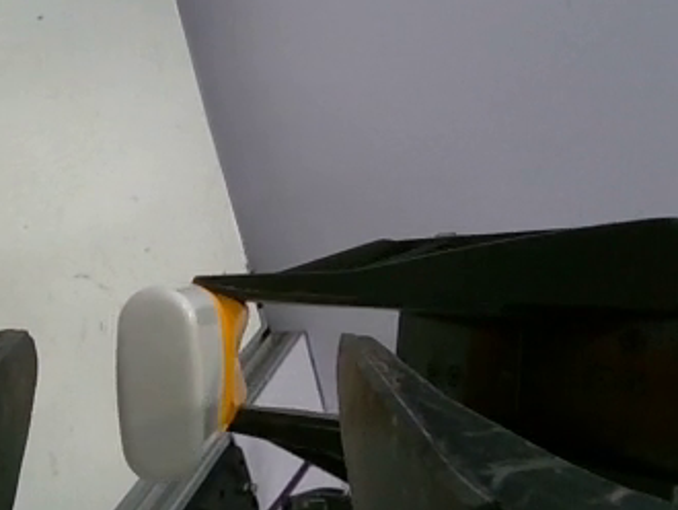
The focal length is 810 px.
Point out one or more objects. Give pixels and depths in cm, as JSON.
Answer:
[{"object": "cap", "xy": [165, 383], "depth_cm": 17.6}]

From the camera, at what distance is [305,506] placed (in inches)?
20.59

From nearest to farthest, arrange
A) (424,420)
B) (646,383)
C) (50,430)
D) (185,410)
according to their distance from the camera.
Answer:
(424,420), (185,410), (646,383), (50,430)

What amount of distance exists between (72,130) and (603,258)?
1.256 ft

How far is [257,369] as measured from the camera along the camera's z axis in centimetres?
73.8

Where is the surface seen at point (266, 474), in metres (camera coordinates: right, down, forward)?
(-0.065, 0.193, 0.710)

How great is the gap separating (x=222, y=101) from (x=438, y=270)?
56.5 cm

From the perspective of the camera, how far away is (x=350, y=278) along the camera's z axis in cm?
21.2

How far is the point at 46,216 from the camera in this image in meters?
0.460

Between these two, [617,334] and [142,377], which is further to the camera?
[617,334]

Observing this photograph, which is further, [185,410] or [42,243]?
[42,243]

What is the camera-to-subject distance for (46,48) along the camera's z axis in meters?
0.478

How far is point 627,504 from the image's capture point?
0.244 ft

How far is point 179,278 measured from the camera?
606 mm

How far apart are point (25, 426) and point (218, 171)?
1.880ft

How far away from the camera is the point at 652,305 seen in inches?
7.55

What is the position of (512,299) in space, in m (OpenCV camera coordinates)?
(0.041, 0.011, 0.205)
